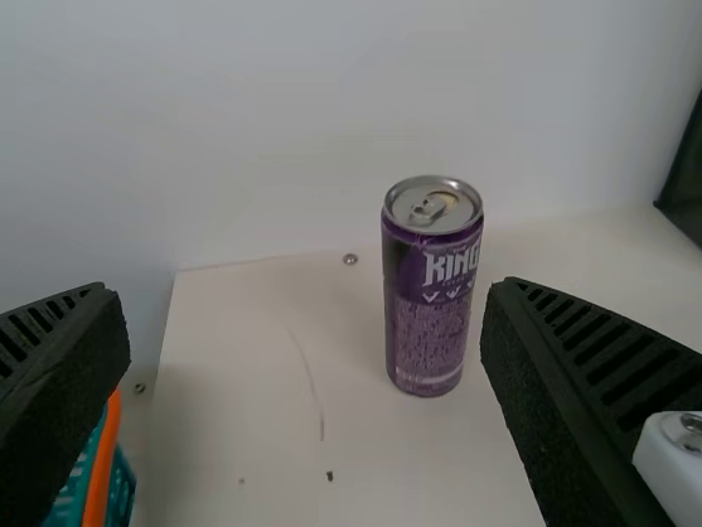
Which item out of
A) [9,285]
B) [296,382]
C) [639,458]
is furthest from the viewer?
[9,285]

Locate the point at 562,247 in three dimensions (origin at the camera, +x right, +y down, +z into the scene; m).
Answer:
(0.196, -0.015, 0.460)

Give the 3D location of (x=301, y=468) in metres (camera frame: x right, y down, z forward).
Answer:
(-0.032, 0.133, 0.322)

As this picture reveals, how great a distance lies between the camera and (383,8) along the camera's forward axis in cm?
34.6

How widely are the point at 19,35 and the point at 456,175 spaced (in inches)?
13.85

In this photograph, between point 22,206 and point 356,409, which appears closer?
point 356,409

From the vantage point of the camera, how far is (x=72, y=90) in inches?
13.72

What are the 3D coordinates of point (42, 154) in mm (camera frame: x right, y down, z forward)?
(-243, -86, 376)

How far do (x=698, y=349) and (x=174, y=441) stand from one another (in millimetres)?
388

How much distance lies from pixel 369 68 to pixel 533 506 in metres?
0.318

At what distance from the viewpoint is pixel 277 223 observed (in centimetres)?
45.0

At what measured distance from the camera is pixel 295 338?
401mm

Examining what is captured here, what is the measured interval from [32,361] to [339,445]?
0.893 ft

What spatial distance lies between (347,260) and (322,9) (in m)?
0.216

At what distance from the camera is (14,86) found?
341mm

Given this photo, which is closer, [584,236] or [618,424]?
[618,424]

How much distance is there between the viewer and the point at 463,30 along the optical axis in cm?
36.5

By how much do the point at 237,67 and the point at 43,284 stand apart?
0.283 meters

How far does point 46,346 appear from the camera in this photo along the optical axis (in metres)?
0.090

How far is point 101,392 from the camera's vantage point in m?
0.103

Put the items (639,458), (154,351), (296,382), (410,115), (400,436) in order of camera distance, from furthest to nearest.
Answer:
(154,351)
(410,115)
(296,382)
(400,436)
(639,458)

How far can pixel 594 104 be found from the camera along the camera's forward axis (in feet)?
1.375

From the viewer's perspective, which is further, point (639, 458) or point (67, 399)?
point (67, 399)
